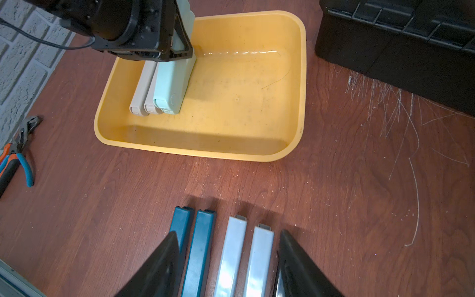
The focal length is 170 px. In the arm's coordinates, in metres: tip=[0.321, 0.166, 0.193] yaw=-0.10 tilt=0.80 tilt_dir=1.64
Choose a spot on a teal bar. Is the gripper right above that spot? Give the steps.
Teal bar: at (198, 258)
Spot straight below the gripper: (251, 219)
Gap right in the picture ≈ -0.076 m
Gap up in the picture ≈ -0.048 m
Picture right, in the arm's axes = (cos(yaw), sin(yaw)) = (cos(-0.10), sin(-0.10)) = (0.995, -0.100)
Picture up, in the arm's axes = (-sin(yaw), cos(yaw)) = (0.100, 0.995)
Move = gap right · picture right + gap up · picture up = -0.076 · (0.995, -0.100) + (-0.048) · (0.100, 0.995) = (-0.080, -0.040) m
Goal = tip + move = (0.321, 0.166) + (-0.080, -0.040) = (0.241, 0.126) m
Length of the move = √((-0.080)² + (-0.040)²) = 0.089 m
Lined up (within 0.02 m)? 0.089 ≥ 0.02, so no
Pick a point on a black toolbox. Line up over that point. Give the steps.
Black toolbox: at (406, 42)
Spot straight below the gripper: (251, 219)
Gap right in the picture ≈ 0.210 m
Gap up in the picture ≈ 0.204 m
Picture right, in the arm's axes = (cos(yaw), sin(yaw)) = (cos(-0.10), sin(-0.10)) = (0.995, -0.100)
Picture up, in the arm's axes = (-sin(yaw), cos(yaw)) = (0.100, 0.995)
Move = gap right · picture right + gap up · picture up = 0.210 · (0.995, -0.100) + 0.204 · (0.100, 0.995) = (0.229, 0.182) m
Goal = tip + move = (0.321, 0.166) + (0.229, 0.182) = (0.550, 0.348) m
Length of the move = √(0.229² + 0.182²) = 0.293 m
Lined up to begin with (within 0.02 m)? 0.293 ≥ 0.02, so no
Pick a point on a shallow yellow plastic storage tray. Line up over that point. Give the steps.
Shallow yellow plastic storage tray: at (240, 118)
Spot straight below the gripper: (251, 219)
Gap right in the picture ≈ -0.017 m
Gap up in the picture ≈ 0.166 m
Picture right, in the arm's axes = (cos(yaw), sin(yaw)) = (cos(-0.10), sin(-0.10)) = (0.995, -0.100)
Picture up, in the arm's axes = (-sin(yaw), cos(yaw)) = (0.100, 0.995)
Move = gap right · picture right + gap up · picture up = -0.017 · (0.995, -0.100) + 0.166 · (0.100, 0.995) = (0.000, 0.167) m
Goal = tip + move = (0.321, 0.166) + (0.000, 0.167) = (0.321, 0.333) m
Length of the move = √(0.000² + 0.167²) = 0.167 m
Lined up to begin with (within 0.02 m)? 0.167 ≥ 0.02, so no
